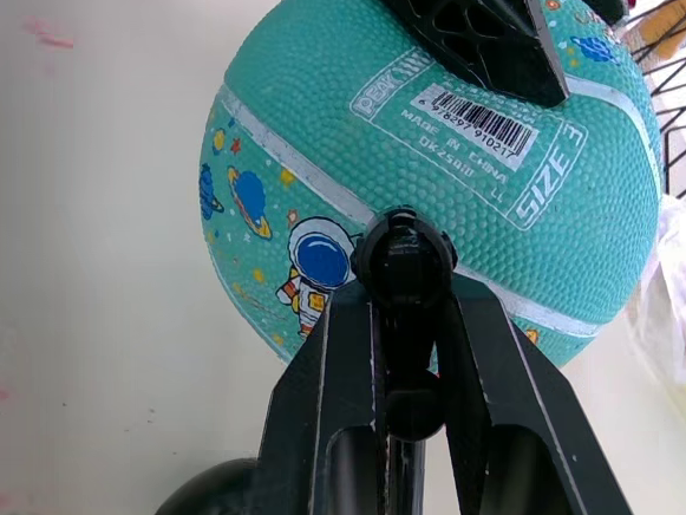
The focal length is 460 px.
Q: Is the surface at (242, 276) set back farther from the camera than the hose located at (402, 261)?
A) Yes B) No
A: A
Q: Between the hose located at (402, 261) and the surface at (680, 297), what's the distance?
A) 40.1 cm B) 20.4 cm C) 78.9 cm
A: A
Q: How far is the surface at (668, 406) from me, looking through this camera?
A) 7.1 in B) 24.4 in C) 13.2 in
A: C
